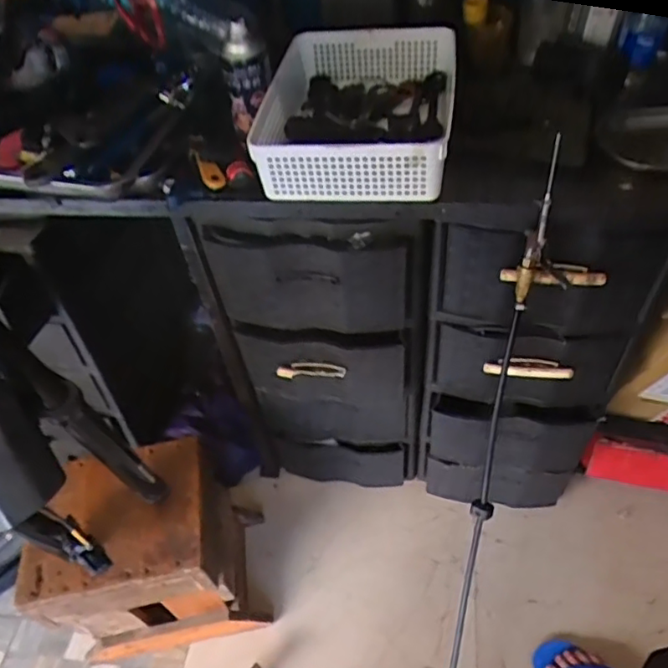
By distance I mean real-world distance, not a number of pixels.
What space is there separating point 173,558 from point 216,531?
0.617 feet

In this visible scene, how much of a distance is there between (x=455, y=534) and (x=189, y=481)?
69.8 cm

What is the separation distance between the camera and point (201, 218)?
831mm

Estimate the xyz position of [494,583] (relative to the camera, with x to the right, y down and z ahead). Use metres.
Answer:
(0.349, 0.544, 1.275)

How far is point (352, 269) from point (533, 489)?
72.6 centimetres

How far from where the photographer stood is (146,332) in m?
1.409

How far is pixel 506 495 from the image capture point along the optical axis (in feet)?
4.275

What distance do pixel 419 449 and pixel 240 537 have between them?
1.504 feet

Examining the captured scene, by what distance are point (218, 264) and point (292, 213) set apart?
0.174m

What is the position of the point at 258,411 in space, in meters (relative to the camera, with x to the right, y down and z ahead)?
(-0.163, 0.166, 1.257)

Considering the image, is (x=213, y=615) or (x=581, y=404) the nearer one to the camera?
(x=581, y=404)

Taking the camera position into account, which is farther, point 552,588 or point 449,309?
point 552,588

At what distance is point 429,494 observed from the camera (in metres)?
1.411

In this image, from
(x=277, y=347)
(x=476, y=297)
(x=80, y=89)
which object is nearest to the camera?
(x=80, y=89)

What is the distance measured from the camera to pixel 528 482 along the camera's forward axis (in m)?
1.247

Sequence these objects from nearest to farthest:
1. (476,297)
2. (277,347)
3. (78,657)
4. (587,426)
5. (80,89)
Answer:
(80,89) → (476,297) → (277,347) → (587,426) → (78,657)

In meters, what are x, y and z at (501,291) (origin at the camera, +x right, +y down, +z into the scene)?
(0.246, -0.062, 0.862)

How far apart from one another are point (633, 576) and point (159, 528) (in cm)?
99.0

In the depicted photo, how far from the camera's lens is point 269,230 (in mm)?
828

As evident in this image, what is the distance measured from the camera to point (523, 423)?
42.39 inches

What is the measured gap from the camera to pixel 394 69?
936 mm

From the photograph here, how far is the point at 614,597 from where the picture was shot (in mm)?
1242
